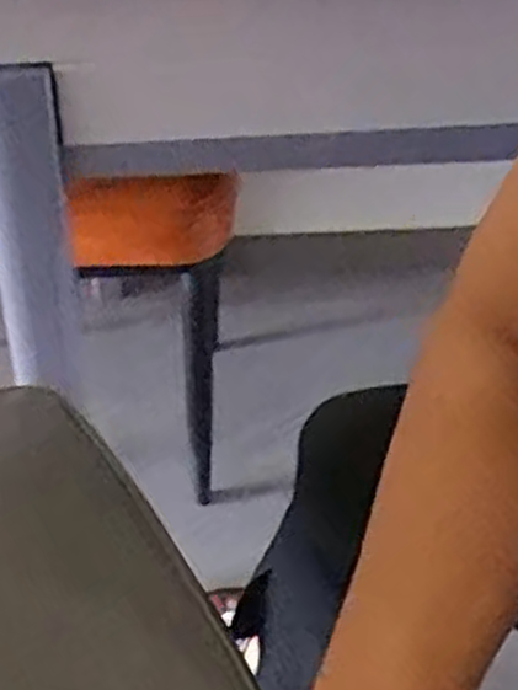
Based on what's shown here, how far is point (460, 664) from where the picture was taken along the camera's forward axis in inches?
16.65

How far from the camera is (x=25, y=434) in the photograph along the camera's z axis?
2.435 feet

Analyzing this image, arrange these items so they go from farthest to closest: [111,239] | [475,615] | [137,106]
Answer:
1. [111,239]
2. [137,106]
3. [475,615]

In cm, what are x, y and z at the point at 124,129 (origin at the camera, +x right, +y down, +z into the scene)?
(-10.7, -17.1, 73.0)

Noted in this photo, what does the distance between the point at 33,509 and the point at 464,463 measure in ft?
1.462

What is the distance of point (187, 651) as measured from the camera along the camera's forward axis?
0.810m

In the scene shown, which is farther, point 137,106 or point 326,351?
point 326,351

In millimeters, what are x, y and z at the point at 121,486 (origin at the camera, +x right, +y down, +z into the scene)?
(-121, 123, 810)

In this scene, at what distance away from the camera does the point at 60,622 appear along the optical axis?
76.9cm

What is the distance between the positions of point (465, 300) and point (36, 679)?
52.2 cm

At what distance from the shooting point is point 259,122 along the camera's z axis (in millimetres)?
760

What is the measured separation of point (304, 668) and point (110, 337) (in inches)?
35.17

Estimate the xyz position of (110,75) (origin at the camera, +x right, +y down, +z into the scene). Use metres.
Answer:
(-0.116, -0.210, 0.716)

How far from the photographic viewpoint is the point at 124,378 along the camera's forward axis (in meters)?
1.646

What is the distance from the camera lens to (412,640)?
1.389 ft

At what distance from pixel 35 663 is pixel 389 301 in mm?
1144

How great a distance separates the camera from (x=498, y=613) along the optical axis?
423 mm

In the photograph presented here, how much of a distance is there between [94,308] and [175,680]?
2.876 feet

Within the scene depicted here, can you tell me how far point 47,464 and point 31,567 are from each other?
85 mm

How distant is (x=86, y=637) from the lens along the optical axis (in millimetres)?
778

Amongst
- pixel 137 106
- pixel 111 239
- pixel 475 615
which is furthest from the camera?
pixel 111 239

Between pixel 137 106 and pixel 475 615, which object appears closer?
pixel 475 615
